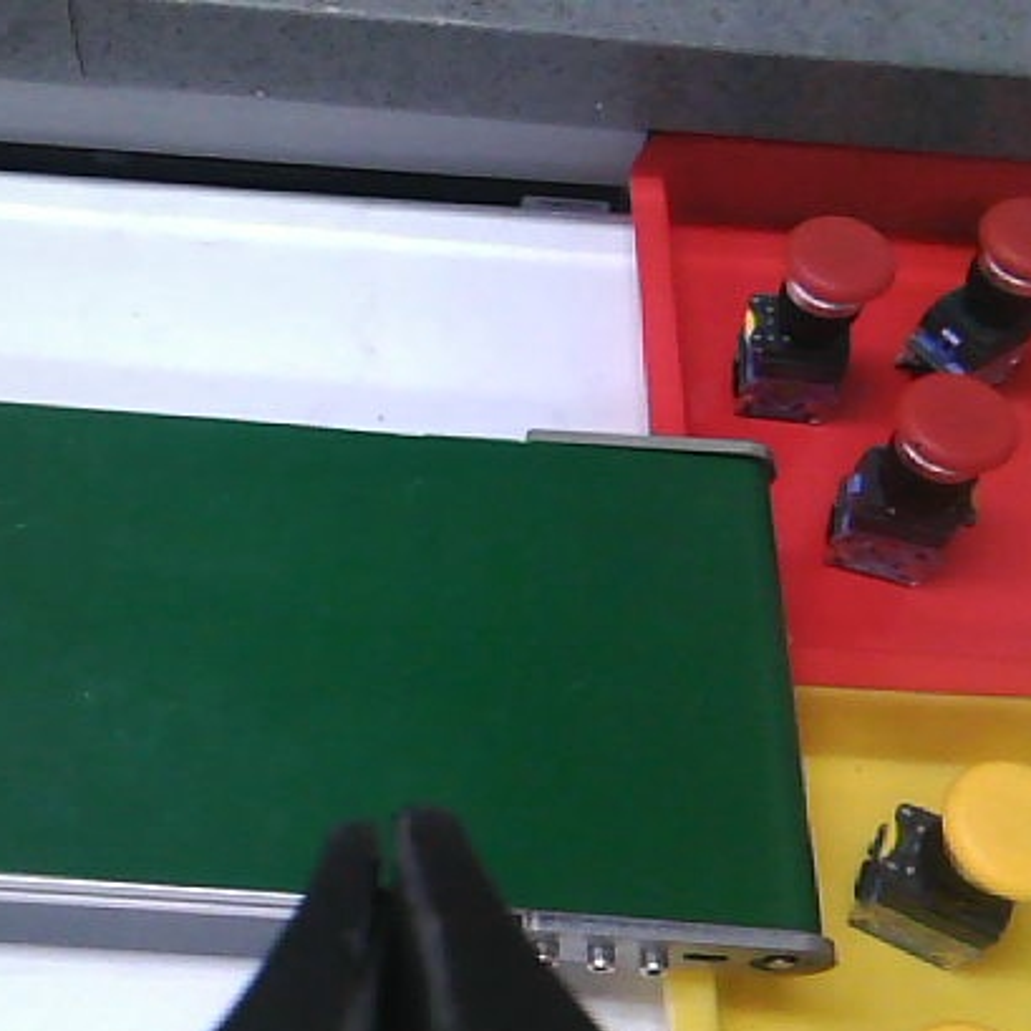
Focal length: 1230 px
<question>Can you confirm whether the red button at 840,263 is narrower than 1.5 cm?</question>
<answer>Nope.</answer>
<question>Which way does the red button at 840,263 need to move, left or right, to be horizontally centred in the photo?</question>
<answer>left</answer>
